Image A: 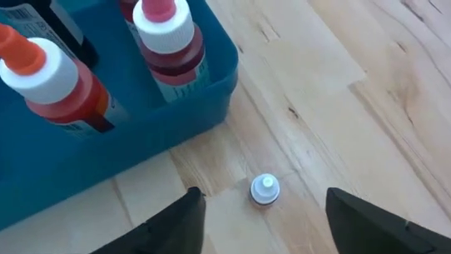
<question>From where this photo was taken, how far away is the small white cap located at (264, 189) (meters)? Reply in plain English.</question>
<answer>0.162m, roughly.</answer>
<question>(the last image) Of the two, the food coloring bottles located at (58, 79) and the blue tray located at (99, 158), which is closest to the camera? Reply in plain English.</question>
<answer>The food coloring bottles, it seems.</answer>
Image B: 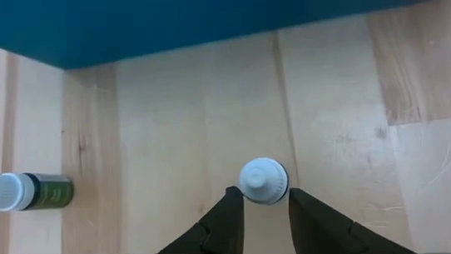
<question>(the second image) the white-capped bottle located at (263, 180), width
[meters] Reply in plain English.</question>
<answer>I'd estimate 0.021m.</answer>
